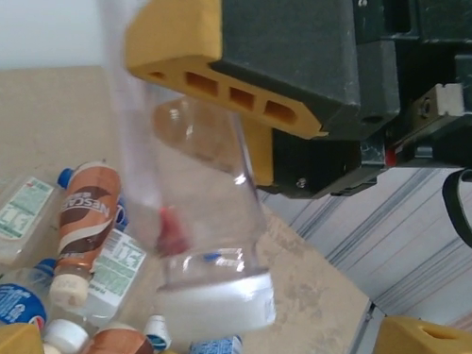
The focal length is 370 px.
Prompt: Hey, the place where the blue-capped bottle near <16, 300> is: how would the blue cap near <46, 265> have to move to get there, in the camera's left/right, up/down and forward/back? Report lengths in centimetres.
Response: 0 cm to the left, 2 cm down and 6 cm back

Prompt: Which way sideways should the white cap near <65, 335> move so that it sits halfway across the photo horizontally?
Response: right

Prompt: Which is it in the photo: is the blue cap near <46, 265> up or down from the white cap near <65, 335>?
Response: up

